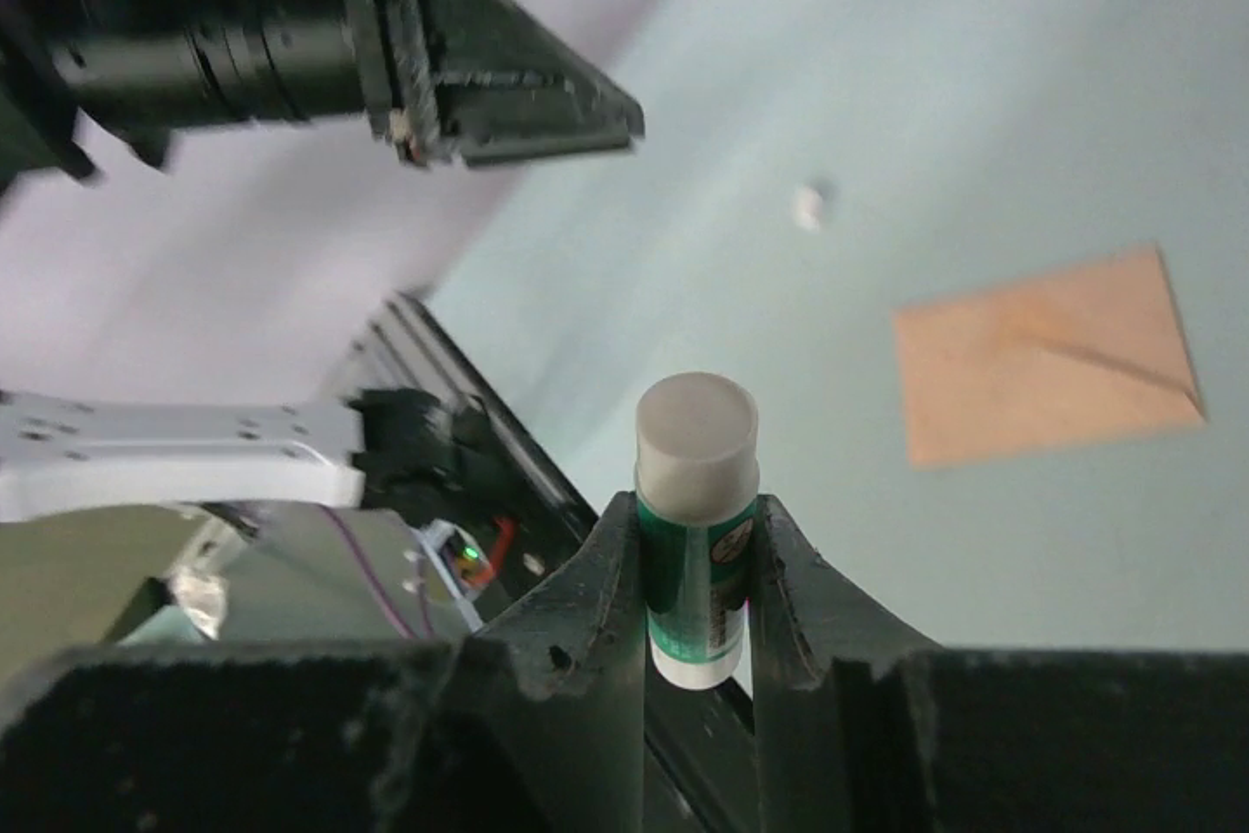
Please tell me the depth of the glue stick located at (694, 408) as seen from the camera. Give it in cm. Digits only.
10.6
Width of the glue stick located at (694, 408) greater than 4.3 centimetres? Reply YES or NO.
NO
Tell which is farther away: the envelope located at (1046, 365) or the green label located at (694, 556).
envelope
